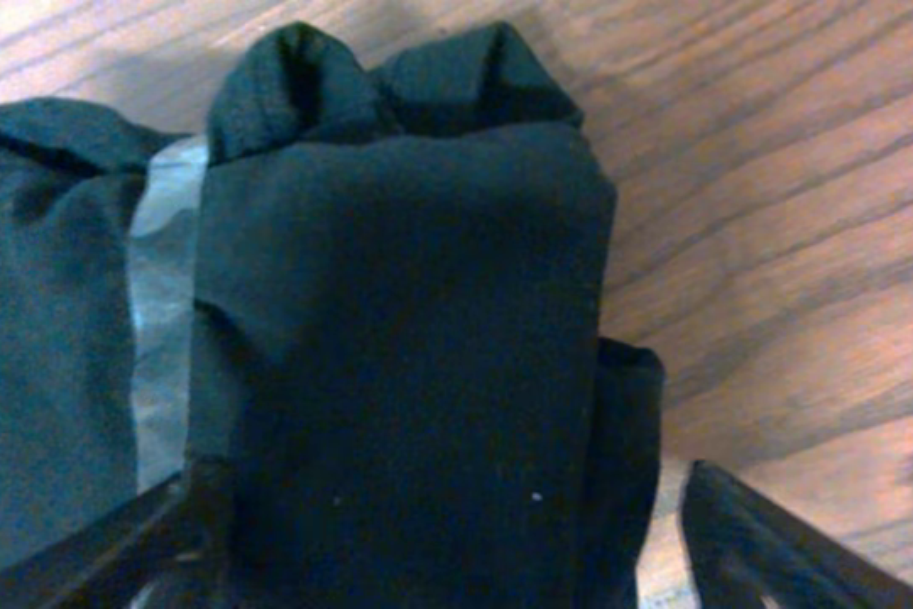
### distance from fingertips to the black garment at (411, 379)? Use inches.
1 in

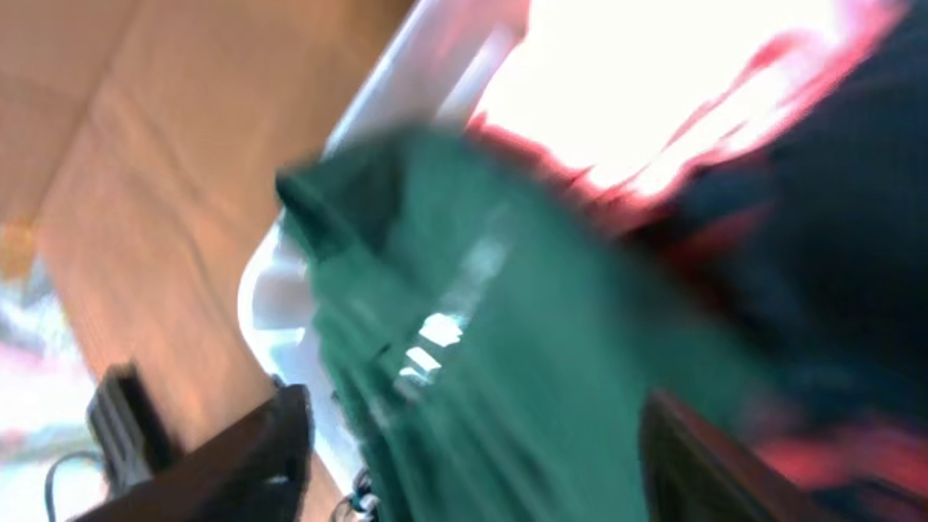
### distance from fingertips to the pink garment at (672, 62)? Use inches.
6 in

